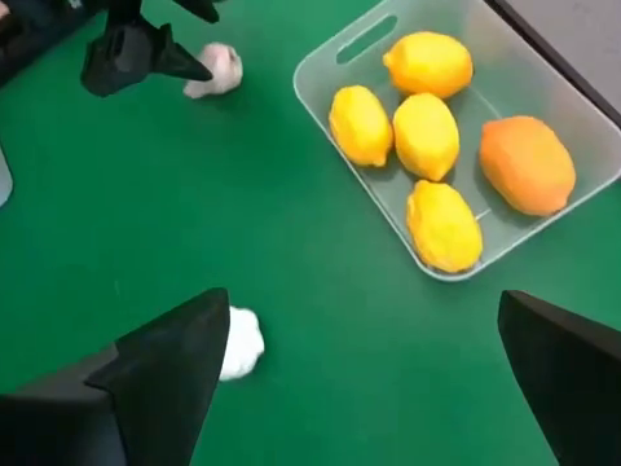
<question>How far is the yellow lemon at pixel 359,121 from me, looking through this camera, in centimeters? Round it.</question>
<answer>Along the camera's viewing axis, the yellow lemon at pixel 359,121 is 32 centimeters out.</answer>
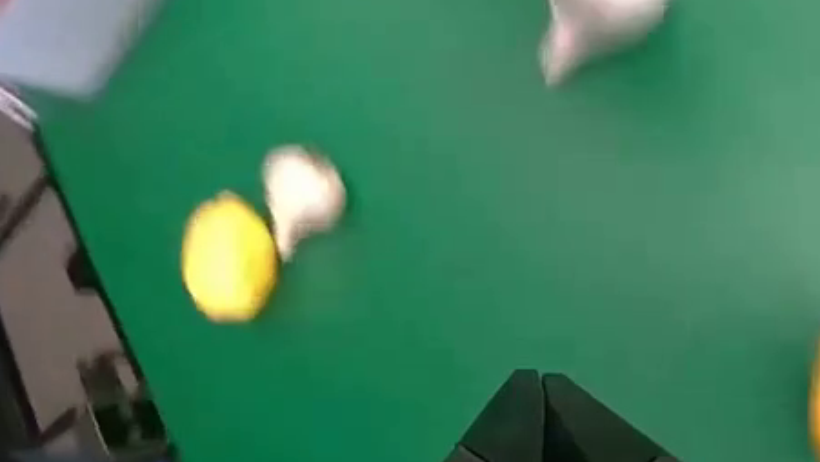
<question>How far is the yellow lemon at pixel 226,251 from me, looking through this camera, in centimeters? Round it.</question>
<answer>Along the camera's viewing axis, the yellow lemon at pixel 226,251 is 34 centimeters out.</answer>
